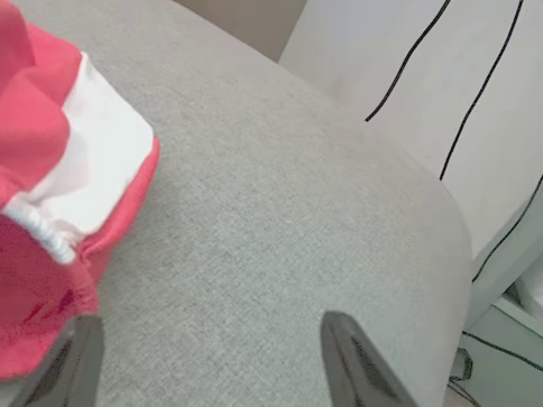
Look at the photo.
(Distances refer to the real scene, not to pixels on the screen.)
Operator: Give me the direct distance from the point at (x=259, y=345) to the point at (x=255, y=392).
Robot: Approximately 2.3 centimeters.
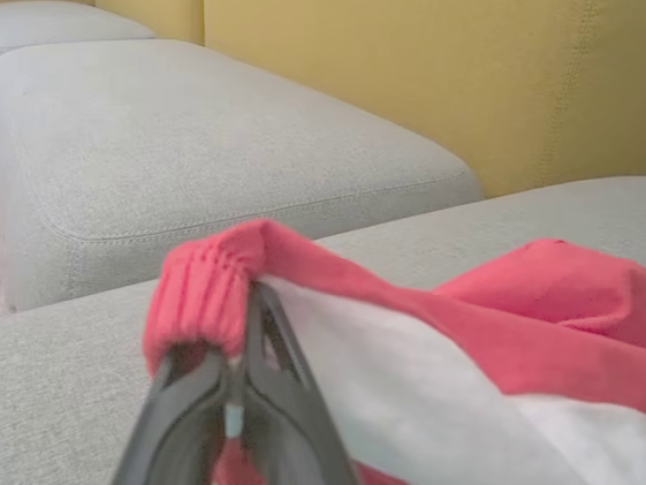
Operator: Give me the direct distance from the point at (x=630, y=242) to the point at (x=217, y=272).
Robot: Approximately 45.8 centimeters.
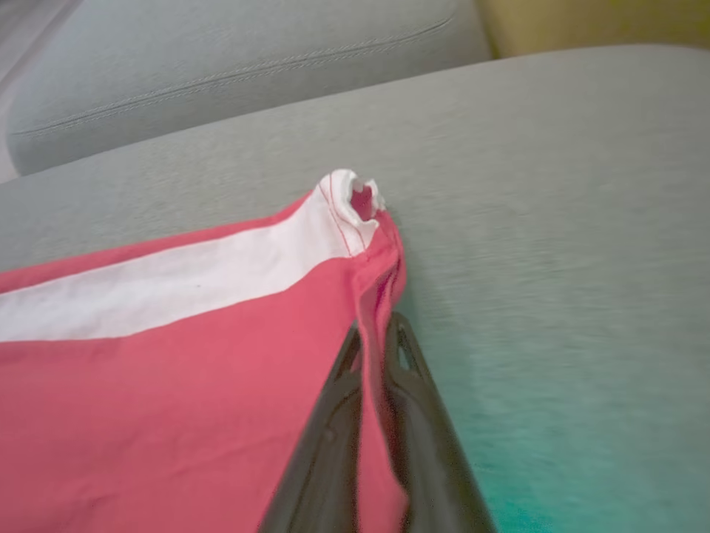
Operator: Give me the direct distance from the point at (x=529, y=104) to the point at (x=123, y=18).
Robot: Approximately 51.2 centimeters.
